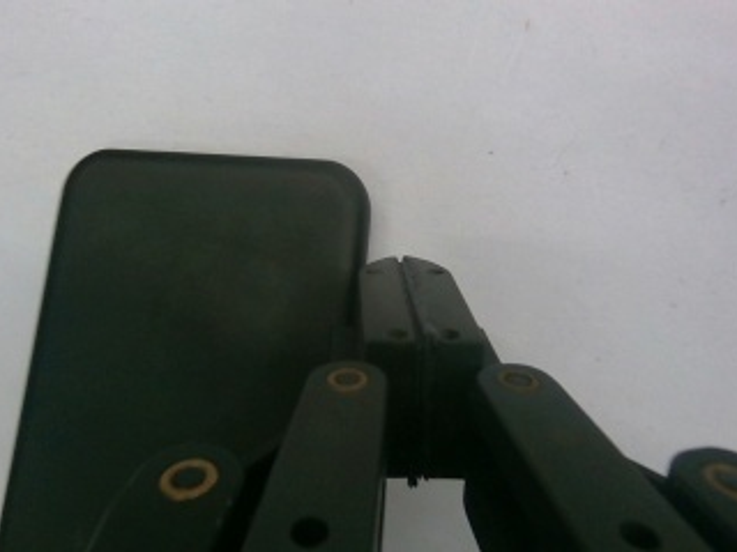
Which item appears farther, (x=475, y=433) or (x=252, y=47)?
(x=252, y=47)

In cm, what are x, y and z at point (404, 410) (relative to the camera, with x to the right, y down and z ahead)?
(0.5, 2.0, 7.6)

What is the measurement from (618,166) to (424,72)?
55 millimetres

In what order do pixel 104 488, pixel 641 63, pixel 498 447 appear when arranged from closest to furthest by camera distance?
pixel 498 447
pixel 104 488
pixel 641 63

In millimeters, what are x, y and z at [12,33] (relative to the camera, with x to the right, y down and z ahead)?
(-102, -70, 140)

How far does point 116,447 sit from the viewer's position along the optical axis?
0.366 feet

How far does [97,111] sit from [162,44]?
0.085 ft

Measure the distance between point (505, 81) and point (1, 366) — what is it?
150mm

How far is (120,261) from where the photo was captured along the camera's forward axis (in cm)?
12.0

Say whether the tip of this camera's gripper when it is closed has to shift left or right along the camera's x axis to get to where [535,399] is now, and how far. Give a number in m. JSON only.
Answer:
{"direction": "right", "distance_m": 0.017}

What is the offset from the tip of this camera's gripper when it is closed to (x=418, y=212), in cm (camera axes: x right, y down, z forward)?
(0.7, -2.2, 1.5)

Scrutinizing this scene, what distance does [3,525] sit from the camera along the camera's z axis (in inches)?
4.32

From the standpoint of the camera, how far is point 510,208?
127 mm

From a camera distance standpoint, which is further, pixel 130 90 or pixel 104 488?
pixel 130 90

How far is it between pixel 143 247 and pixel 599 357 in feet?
0.369

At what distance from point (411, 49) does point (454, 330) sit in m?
0.090

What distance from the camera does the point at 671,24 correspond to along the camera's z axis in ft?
0.439

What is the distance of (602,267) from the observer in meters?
0.123

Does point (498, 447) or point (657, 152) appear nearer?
point (498, 447)

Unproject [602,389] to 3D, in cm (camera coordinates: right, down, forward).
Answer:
(5.5, 2.7, 11.9)

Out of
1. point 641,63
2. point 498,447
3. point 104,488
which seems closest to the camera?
point 498,447

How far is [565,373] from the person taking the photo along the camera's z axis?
0.392ft

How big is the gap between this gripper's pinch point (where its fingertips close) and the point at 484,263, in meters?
0.028

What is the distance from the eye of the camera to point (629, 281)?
12.3 cm

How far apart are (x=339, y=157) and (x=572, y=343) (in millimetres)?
74

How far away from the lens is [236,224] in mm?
121

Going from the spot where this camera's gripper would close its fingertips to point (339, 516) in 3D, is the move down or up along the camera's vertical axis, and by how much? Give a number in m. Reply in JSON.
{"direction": "down", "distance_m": 0.017}
